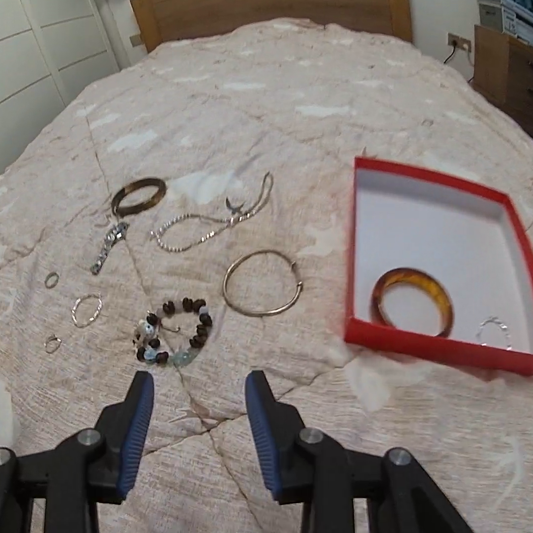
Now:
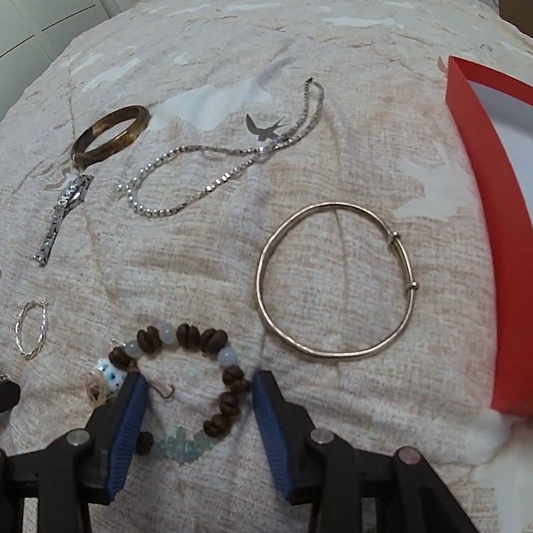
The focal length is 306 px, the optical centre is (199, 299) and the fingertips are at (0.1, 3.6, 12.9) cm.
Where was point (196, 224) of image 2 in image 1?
[195, 256]
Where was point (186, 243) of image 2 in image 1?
[190, 265]
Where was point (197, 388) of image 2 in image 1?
[190, 328]
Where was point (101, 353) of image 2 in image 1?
[140, 318]
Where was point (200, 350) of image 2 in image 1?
[192, 311]
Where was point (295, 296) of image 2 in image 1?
[242, 289]
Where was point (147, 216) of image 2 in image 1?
[169, 251]
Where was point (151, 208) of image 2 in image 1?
[171, 247]
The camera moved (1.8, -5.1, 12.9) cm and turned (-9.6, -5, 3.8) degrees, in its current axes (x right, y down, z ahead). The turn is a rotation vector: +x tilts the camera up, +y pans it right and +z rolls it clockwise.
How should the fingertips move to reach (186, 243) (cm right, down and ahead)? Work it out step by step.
Same point in image 1: (190, 265)
Lens distortion: small
Without the rotation = (190, 265) rotated by (9.6, 5, -3.8) degrees = (213, 211)
Shift in y = 211 - 243 = -32 px
Pixels from centre = 211 - 299 = -88 px
Depth = (focal length × move down - pixels from centre × move ahead) / shift = (306 × (-5.1) - (-88) × 12.9) / (-32) = (-1560.6 - (-1135.2)) / (-32) = -425.4 / (-32) = 13.3 cm
Right of the camera = (x - centre x) × depth / focal length = (186 - 199) × 13.3 / 306 = -0.6 cm
Down from the camera = (y - centre y) × depth / focal length = (243 - 299) × 13.3 / 306 = -2.4 cm
Offset = (right, down, depth) - fingertips = (-0.6, -2.4, 13.3) - (0.1, 3.6, 12.9) = (-0.7, -6.0, 0.4) cm
If I closed now, would that point be between the fingertips? no
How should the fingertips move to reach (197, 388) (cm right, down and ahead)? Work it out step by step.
Same point in image 1: (190, 328)
Lens distortion: small
Without the rotation = (190, 328) rotated by (9.6, 5, -3.8) degrees = (217, 276)
Shift in y = 276 - 388 = -112 px
Pixels from centre = 276 - 299 = -23 px
Depth = (focal length × move down - pixels from centre × move ahead) / shift = (306 × (-5.1) - (-23) × 12.9) / (-112) = (-1560.6 - (-296.7)) / (-112) = -1263.9 / (-112) = 11.3 cm
Right of the camera = (x - centre x) × depth / focal length = (197 - 199) × 11.3 / 306 = -0.1 cm
Down from the camera = (y - centre y) × depth / focal length = (388 - 299) × 11.3 / 306 = 3.3 cm
Offset = (right, down, depth) - fingertips = (-0.1, 3.3, 11.3) - (0.1, 3.6, 12.9) = (-0.2, -0.3, -1.6) cm
If I closed now, would that point be between the fingertips? yes
